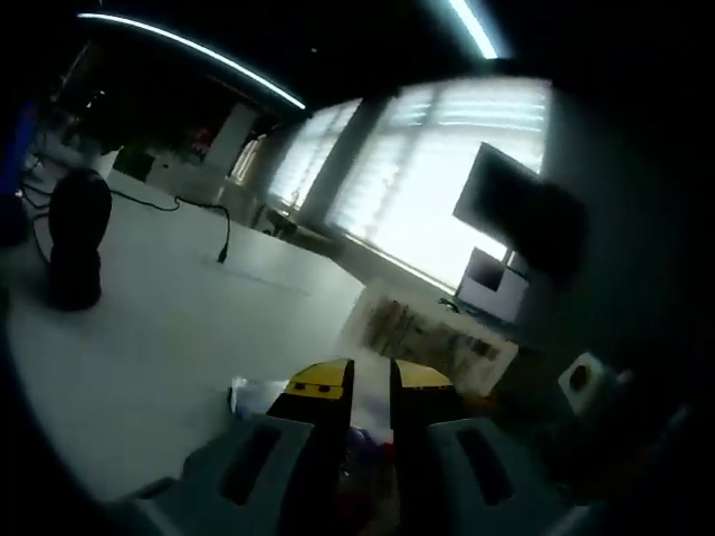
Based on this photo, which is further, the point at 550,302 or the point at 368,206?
the point at 368,206

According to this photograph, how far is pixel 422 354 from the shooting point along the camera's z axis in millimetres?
194

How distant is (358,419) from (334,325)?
29.7 centimetres

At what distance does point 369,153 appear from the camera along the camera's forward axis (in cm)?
227.4

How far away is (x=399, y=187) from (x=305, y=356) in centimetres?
176.3

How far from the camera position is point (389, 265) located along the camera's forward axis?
5.668 ft

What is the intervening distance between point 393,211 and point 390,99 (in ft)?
5.133

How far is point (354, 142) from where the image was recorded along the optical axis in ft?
8.255

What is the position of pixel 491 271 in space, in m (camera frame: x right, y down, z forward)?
(0.535, 0.047, 0.897)

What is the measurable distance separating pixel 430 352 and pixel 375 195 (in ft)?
6.410

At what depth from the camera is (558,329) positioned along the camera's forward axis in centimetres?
71.8

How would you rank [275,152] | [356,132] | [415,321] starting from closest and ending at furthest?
[415,321] → [356,132] → [275,152]

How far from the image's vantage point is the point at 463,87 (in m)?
1.650

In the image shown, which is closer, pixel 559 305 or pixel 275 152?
pixel 559 305

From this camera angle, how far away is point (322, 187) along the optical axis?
268.2 cm

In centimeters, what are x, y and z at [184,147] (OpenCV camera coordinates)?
(-350.2, -220.8, 324.6)

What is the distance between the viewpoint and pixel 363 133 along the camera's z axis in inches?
96.47

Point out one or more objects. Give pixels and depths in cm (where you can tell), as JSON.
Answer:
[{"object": "cable", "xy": [227, 229]}, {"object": "packet", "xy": [256, 391], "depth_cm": 19.5}]
